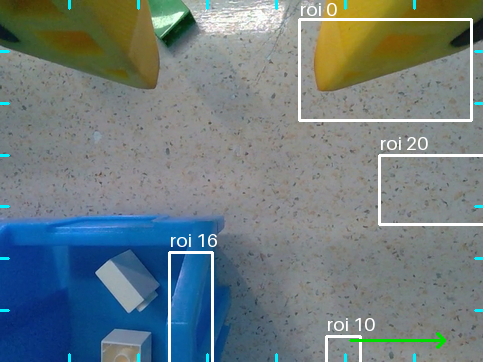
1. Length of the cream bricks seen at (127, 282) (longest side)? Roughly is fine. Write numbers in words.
Four centimetres
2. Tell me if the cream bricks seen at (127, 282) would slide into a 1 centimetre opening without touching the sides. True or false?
False
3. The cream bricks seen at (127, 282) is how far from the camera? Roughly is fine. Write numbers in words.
Twenty-one centimetres
